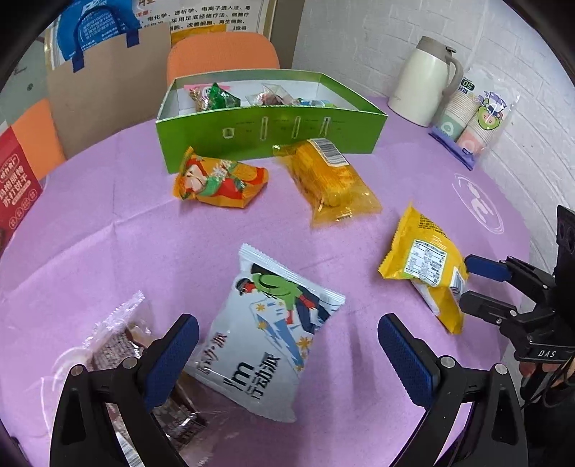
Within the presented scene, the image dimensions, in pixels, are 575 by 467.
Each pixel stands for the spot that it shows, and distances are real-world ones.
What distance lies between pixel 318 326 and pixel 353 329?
1.62 inches

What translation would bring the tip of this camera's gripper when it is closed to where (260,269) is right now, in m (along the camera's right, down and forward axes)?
(-0.017, -0.024, 0.006)

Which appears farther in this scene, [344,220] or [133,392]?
[344,220]

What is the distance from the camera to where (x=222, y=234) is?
0.181 meters

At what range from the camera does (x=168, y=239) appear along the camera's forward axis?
0.560 feet

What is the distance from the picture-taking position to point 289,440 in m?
0.106

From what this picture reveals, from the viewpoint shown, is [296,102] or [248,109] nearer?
[248,109]

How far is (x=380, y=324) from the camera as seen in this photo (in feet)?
0.351

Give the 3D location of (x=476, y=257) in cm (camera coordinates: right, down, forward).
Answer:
(19.3, 0.5, 16.7)

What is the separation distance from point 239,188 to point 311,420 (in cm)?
18.9

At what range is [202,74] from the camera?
26.5 cm

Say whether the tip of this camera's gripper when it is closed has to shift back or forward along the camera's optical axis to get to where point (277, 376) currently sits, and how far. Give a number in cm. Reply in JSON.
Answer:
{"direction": "back", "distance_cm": 2.4}

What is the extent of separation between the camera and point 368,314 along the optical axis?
0.161 m

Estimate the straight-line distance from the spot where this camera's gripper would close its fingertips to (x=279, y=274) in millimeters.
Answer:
23

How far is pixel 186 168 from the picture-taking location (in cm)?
17.5

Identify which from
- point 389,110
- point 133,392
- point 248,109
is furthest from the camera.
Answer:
point 389,110

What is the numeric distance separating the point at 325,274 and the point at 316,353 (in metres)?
0.063

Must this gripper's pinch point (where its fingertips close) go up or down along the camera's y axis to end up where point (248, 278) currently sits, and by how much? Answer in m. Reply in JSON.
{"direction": "up", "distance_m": 0.019}

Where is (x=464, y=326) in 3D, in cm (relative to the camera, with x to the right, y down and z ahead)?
(17.9, 7.5, 16.3)

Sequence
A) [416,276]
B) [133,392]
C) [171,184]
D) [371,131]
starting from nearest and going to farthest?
[133,392], [416,276], [171,184], [371,131]

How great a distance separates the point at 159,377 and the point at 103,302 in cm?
12.4

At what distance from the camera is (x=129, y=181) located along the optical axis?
20.2 cm

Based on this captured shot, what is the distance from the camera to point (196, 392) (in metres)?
0.113

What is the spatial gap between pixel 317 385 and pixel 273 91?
11.89 inches

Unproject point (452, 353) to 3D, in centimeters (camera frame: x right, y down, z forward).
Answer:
(15.1, 9.3, 14.8)

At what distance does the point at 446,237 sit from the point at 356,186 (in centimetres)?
9.6

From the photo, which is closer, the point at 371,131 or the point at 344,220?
the point at 344,220
